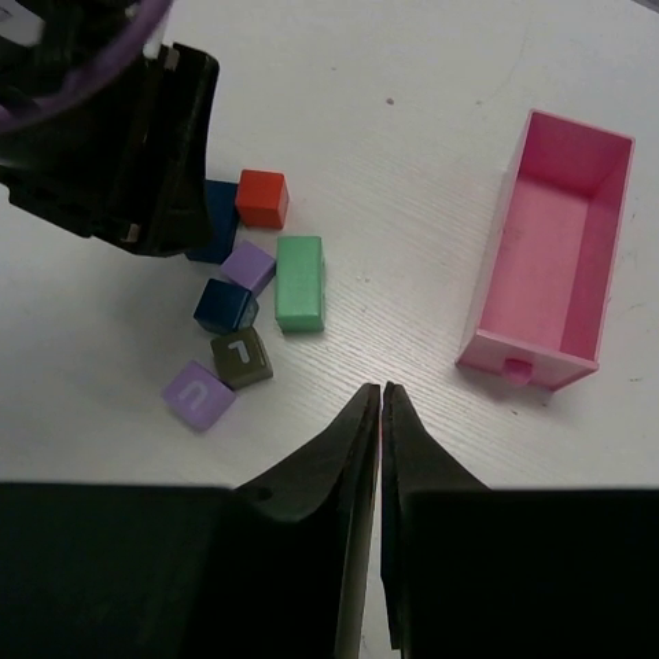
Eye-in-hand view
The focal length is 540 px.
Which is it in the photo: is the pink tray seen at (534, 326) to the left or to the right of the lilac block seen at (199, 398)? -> right
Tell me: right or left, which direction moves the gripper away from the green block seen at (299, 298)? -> right
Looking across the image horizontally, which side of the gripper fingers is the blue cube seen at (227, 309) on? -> left
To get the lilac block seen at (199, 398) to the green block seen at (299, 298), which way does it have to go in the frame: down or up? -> up
